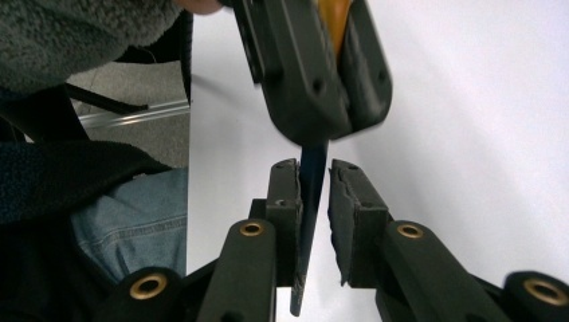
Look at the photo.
Find how much deeper the spot at (252, 99) is than the dark blue handle at (312, 195) in this image. [mm] Number only.
193
Find how much deeper the spot at (156, 103) is than the spot at (521, 152) in this image. [mm] Number only.
1086
Find how much deeper the spot at (419, 31) is than the spot at (372, 297) in this image. [mm] Number only.
135
Find how much deeper the spot at (553, 35) is than the spot at (247, 184) in this image. [mm] Number only.
51
Distance of the dark blue handle at (312, 195) relative to the spot at (247, 184)? [mm] Number only.
145
